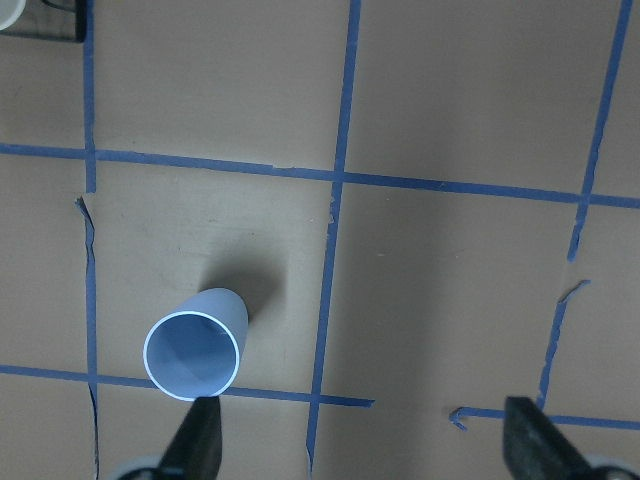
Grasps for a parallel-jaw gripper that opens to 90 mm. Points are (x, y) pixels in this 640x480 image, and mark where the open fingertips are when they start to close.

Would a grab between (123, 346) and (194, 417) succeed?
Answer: No

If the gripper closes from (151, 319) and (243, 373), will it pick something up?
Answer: Yes

